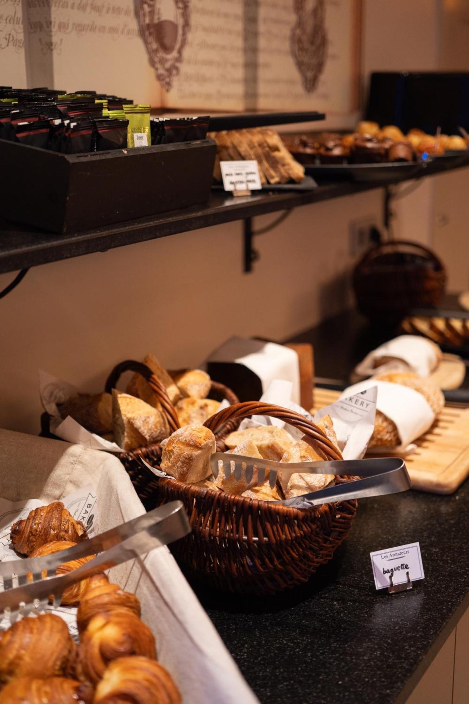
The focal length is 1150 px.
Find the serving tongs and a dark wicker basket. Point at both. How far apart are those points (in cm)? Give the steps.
Serving tongs: at (354, 488), depth ≈ 150.3 cm
Dark wicker basket: at (247, 521), depth ≈ 154.3 cm
Difference across the image ≈ 14.8 cm
Depth difference = 154.3 - 150.3 = 4.0 cm
Total distance = √(difference across the image² + depth difference²) = √(14.8² + 4.0²) = 15.3 cm
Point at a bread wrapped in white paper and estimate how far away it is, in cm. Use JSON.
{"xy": [400, 407], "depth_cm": 202.2}
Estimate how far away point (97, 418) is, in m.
1.823
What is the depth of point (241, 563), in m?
1.570
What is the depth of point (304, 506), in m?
1.556
